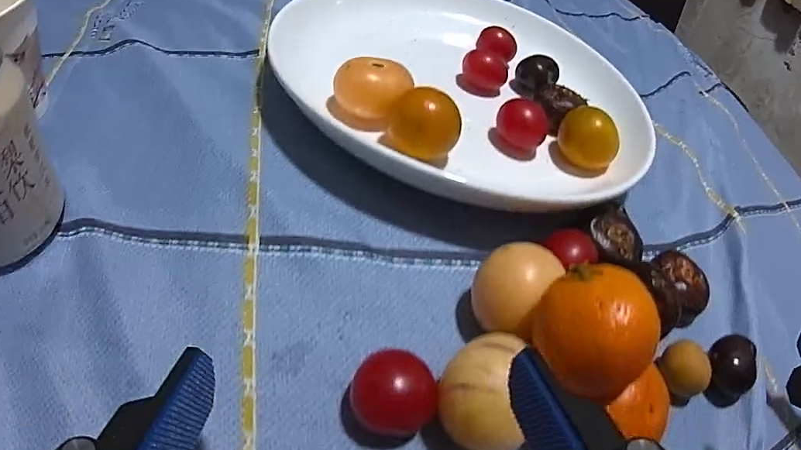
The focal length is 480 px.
<question>farther from camera: the white plate or the paper cup? Format: JSON</question>
<answer>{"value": "white plate"}</answer>
<question>Before I pick it up, is the small red tomato located at <395, 400> wider than 1.6 inches? Format: JSON</question>
<answer>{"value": false}</answer>
